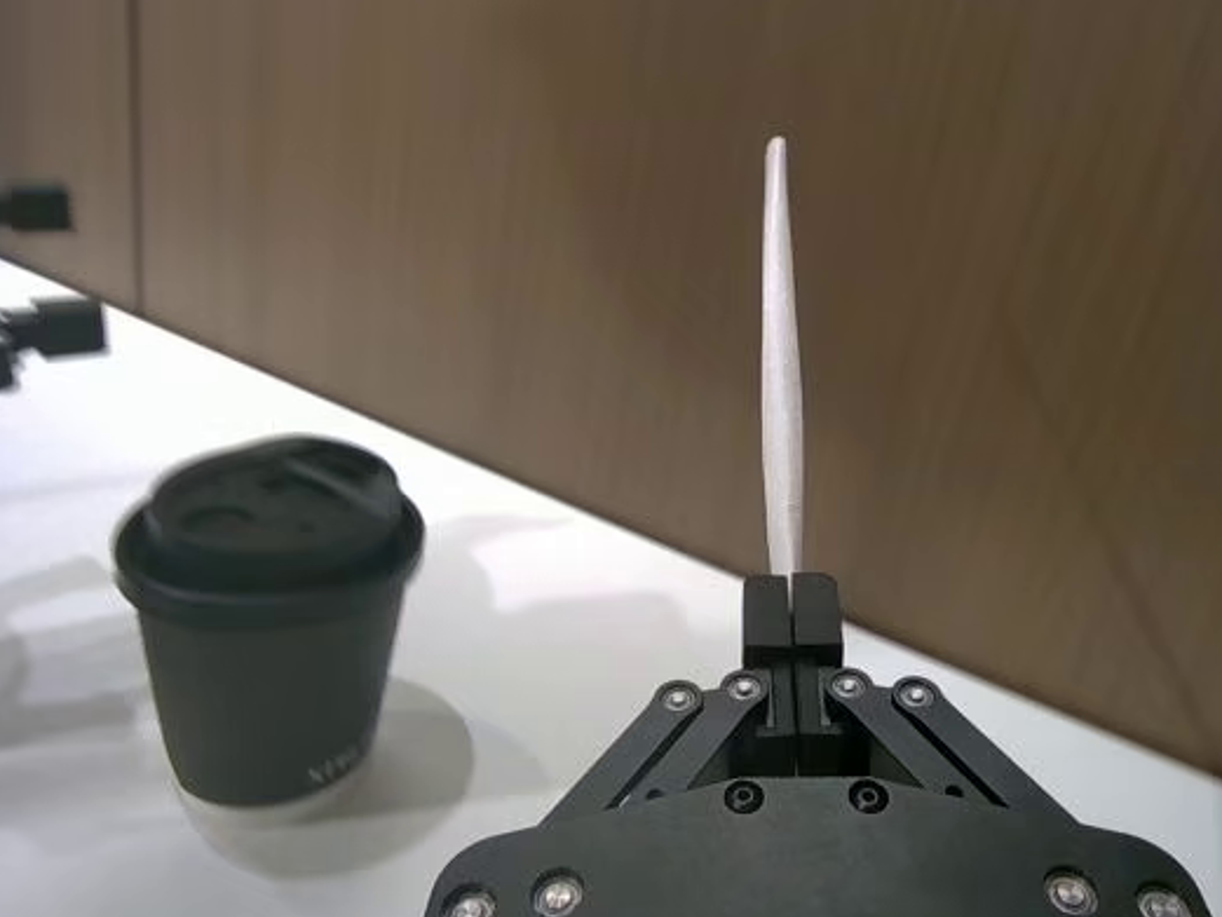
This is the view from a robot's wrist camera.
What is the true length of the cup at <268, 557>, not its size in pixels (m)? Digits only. 0.115
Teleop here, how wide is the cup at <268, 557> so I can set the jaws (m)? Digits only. 0.075
